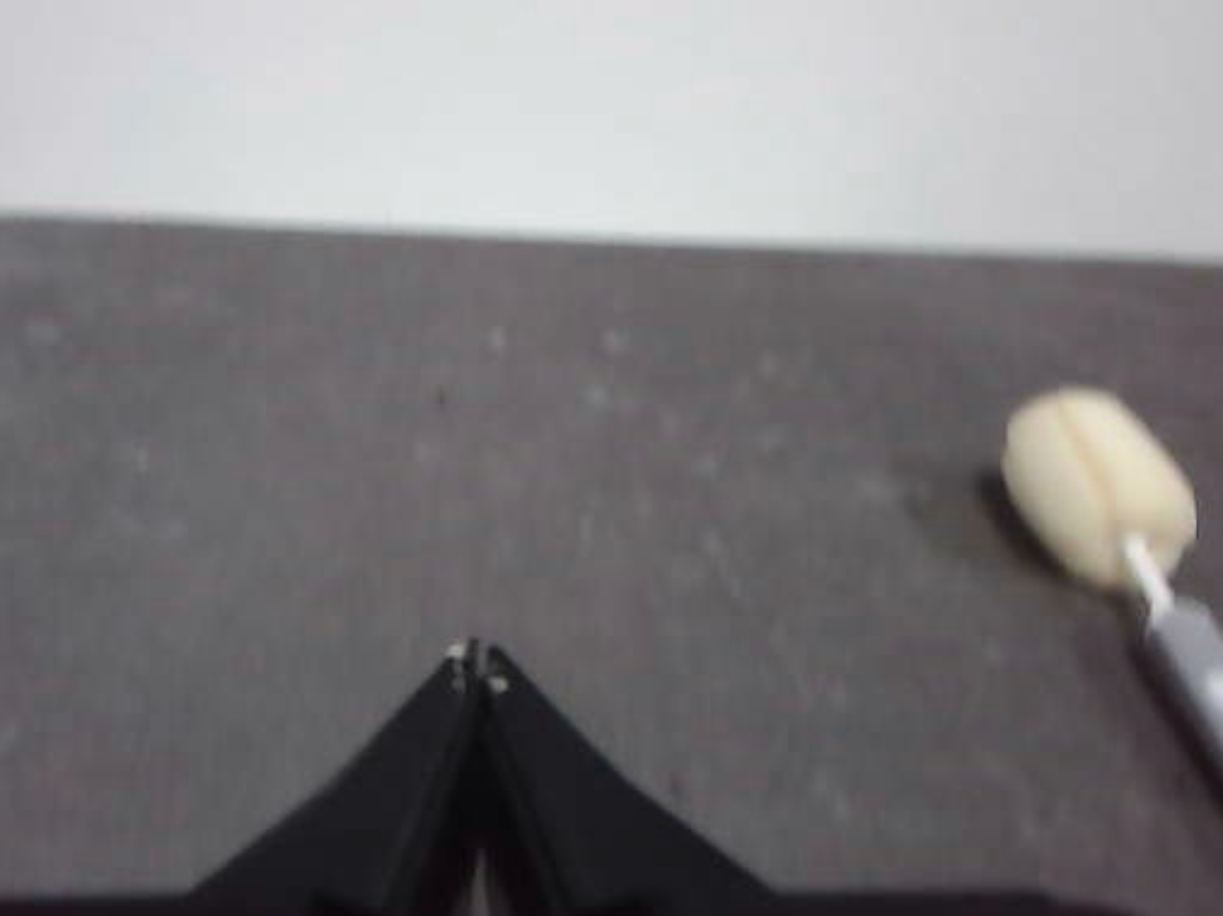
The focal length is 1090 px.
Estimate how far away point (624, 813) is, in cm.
9.1
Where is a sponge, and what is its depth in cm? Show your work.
Pixel: (1091, 474)
Edge pixels: (1035, 533), (1158, 443)
Size in pixels = sqrt((1158 - 1035)^2 + (533 - 443)^2) = 152 px
Real size ≈ 5.3 cm
Distance = focal length * real size / size in pixels = 1090 * 5.3 / 152 = 38.0 cm
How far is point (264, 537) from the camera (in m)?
0.403
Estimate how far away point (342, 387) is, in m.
0.518
